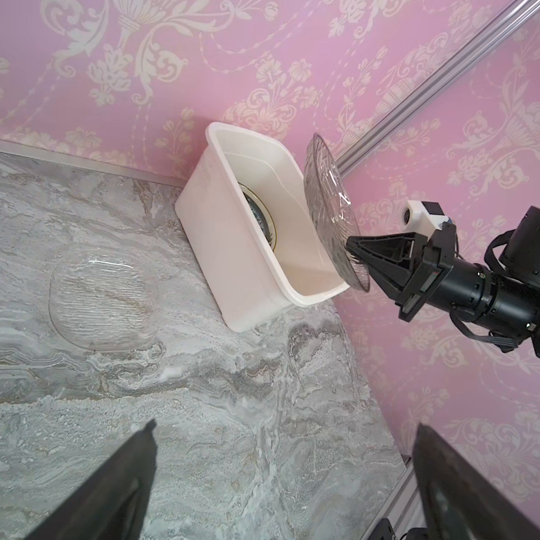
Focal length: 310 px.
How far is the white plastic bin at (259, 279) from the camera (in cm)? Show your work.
Actual size ≈ 30.5 cm
Opposite edges: (211, 124), (285, 307)
Size in the image = √((285 - 211)² + (307 - 124)²) = 197 px
Depth = focal length × actual size / size in the image = 310 × 30.5 / 197 = 48.0 cm
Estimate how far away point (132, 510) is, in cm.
8.2
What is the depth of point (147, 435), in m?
0.09
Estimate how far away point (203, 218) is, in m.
0.55
